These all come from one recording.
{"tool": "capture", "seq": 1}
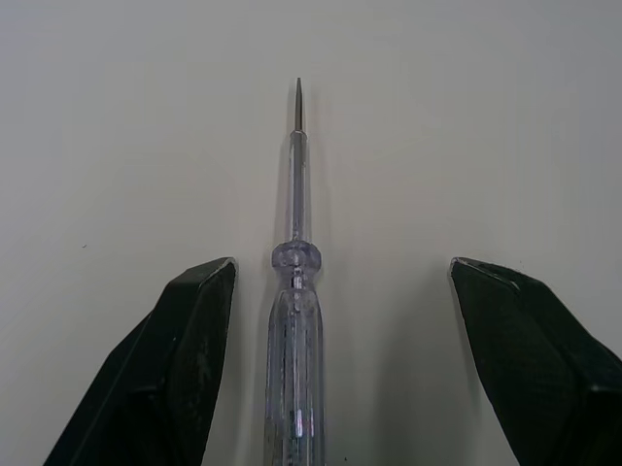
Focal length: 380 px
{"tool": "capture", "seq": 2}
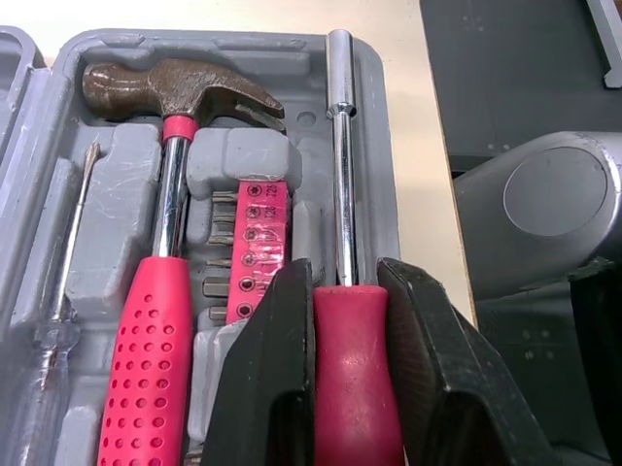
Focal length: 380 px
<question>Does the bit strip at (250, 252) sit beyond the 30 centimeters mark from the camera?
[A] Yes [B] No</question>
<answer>B</answer>
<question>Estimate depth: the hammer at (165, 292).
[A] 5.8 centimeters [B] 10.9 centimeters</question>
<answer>B</answer>
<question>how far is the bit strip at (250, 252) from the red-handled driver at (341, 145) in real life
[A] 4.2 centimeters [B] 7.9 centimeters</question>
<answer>A</answer>
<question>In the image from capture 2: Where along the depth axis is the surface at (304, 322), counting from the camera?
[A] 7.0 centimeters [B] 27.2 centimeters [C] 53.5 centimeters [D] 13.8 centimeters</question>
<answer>A</answer>
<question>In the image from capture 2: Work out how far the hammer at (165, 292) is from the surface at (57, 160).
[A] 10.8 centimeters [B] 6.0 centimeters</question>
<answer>B</answer>
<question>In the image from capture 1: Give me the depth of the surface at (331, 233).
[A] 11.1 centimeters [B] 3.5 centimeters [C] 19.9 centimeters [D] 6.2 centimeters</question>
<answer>A</answer>
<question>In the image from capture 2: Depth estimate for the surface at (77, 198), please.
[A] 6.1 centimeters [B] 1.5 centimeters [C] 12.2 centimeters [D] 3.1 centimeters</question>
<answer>C</answer>
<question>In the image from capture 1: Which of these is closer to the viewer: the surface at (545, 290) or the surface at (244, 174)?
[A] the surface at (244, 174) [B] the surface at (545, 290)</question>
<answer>B</answer>
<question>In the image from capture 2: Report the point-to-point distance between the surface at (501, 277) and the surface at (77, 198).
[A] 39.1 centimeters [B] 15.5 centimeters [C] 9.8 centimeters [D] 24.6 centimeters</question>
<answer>D</answer>
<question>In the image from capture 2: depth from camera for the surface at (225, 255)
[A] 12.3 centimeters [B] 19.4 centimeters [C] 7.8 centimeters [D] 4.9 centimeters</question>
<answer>A</answer>
